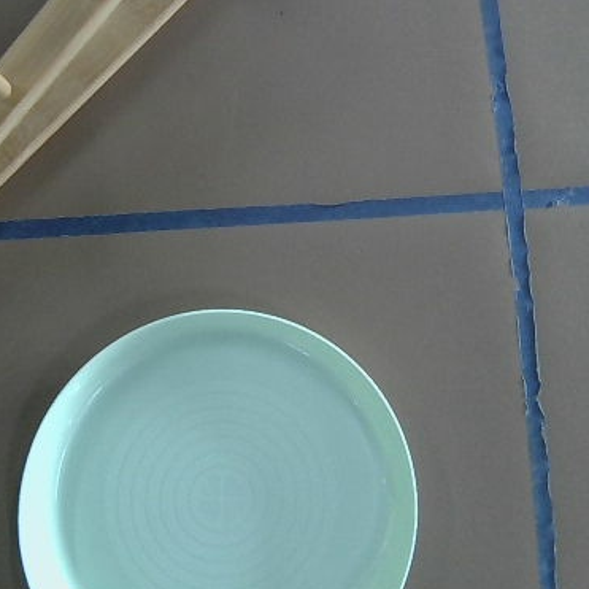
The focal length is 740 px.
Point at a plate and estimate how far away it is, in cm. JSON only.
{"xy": [219, 464], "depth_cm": 36.5}
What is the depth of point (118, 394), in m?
0.363
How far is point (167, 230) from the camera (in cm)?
37.9
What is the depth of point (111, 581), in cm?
35.7
